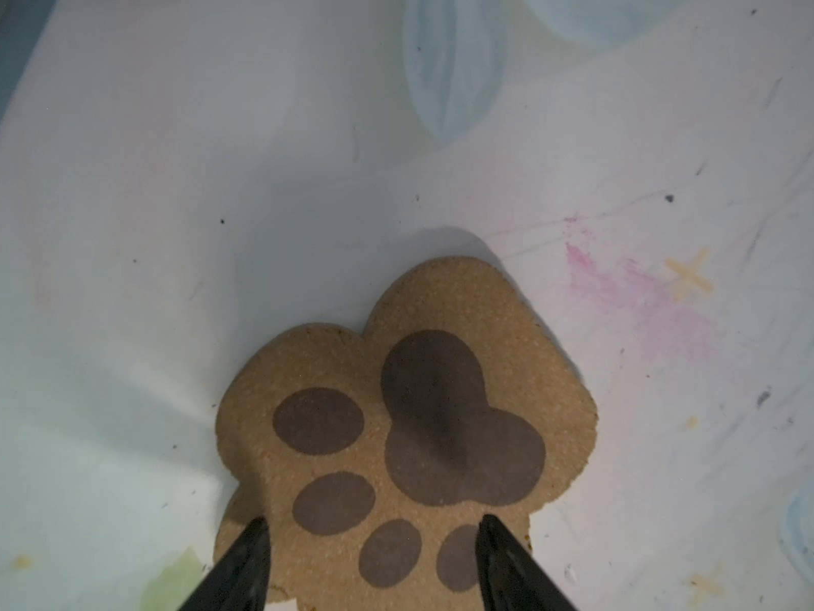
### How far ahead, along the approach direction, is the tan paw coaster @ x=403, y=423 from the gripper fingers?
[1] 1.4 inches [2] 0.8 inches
[2]

